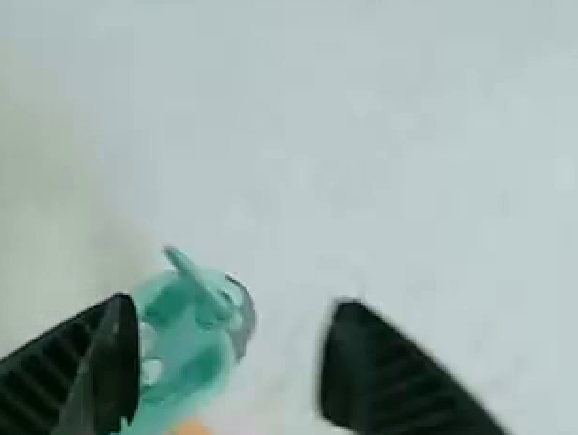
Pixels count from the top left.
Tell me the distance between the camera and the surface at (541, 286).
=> approx. 35.6 centimeters
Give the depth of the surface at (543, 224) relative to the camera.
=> approx. 36.4 centimeters
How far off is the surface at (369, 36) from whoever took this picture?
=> approx. 38.3 centimeters
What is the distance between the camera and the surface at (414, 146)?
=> approx. 36.9 centimeters
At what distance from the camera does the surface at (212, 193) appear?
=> approx. 35.7 centimeters
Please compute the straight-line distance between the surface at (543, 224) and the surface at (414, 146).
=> approx. 6.0 centimeters
